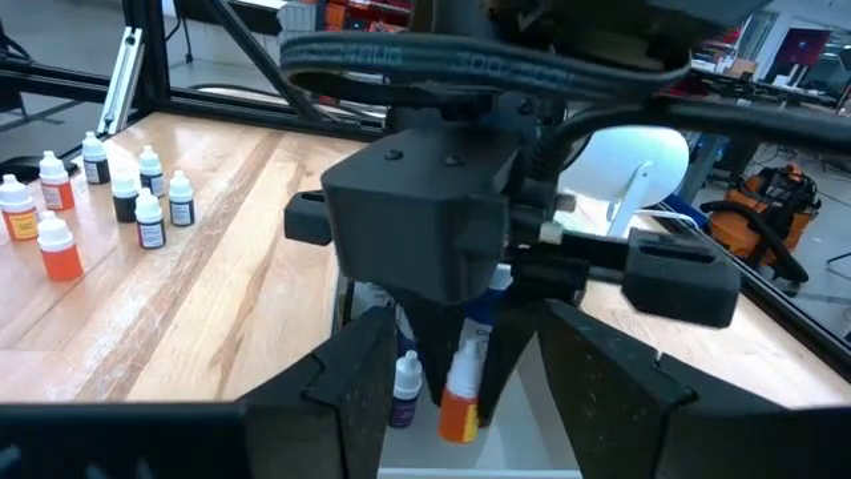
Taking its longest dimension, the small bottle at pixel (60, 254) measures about 5 centimetres.
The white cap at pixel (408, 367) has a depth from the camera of 22 centimetres.
